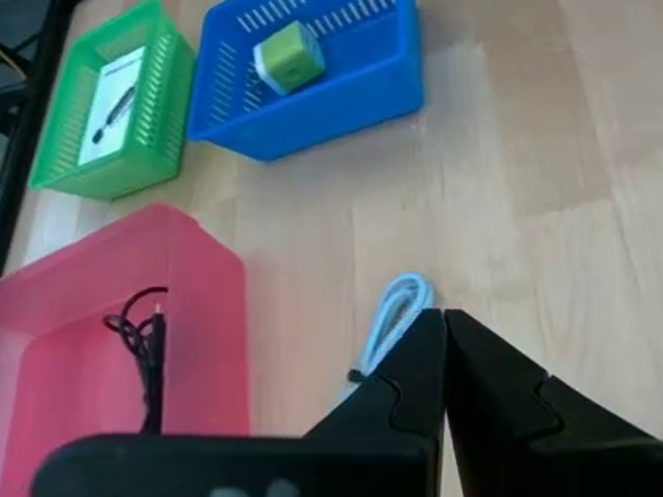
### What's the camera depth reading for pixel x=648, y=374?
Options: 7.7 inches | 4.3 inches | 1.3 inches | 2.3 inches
7.7 inches

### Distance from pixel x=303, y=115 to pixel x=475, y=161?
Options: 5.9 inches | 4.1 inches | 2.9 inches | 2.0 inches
4.1 inches

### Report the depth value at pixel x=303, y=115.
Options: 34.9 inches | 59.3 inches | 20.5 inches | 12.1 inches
12.1 inches

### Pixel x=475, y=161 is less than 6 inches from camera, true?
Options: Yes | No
No

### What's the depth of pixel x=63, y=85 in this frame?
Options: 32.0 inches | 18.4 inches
18.4 inches

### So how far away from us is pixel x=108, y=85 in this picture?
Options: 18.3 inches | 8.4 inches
18.3 inches

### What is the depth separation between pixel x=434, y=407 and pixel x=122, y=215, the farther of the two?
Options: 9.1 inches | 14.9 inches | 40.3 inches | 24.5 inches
14.9 inches

